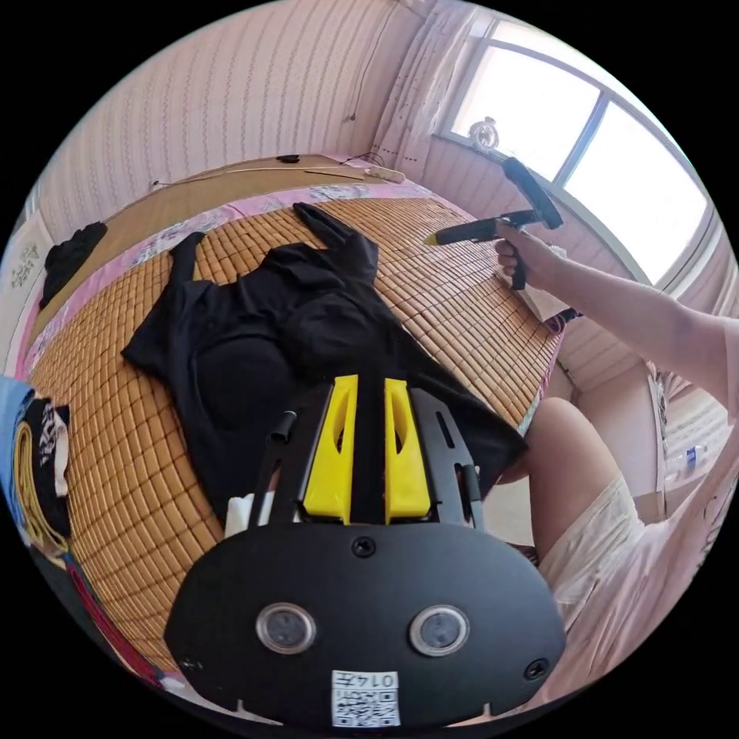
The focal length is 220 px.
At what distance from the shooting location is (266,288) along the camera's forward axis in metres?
0.394

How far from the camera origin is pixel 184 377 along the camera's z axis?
0.860 feet

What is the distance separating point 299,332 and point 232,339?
11.7 cm

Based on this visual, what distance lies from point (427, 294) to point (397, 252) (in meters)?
0.188

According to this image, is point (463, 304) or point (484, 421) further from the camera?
point (463, 304)

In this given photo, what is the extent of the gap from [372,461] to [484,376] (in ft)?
0.947

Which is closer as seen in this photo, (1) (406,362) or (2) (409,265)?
(1) (406,362)

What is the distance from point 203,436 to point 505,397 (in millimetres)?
534

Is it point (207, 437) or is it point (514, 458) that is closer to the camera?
point (207, 437)

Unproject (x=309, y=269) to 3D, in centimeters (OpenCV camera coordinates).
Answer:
(-14.2, -23.9, 44.4)

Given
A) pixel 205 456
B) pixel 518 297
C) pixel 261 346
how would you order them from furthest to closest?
1. pixel 518 297
2. pixel 261 346
3. pixel 205 456

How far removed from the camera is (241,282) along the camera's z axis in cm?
38.6

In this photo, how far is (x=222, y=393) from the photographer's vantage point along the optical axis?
266 millimetres

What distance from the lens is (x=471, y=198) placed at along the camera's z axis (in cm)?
141.2

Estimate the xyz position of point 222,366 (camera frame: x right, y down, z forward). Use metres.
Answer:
(-0.225, -0.014, 0.281)

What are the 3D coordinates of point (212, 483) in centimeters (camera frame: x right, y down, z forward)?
(-20.7, 14.0, 21.5)

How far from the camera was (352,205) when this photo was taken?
27.49 inches

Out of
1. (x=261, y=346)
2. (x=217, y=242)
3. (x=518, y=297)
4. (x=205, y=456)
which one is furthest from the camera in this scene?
(x=518, y=297)

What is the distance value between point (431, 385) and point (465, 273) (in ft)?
1.492

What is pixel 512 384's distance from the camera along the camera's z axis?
1.399 feet

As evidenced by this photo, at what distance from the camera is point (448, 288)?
53.5cm

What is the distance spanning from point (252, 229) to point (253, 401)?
556 mm

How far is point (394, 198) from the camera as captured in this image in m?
0.831
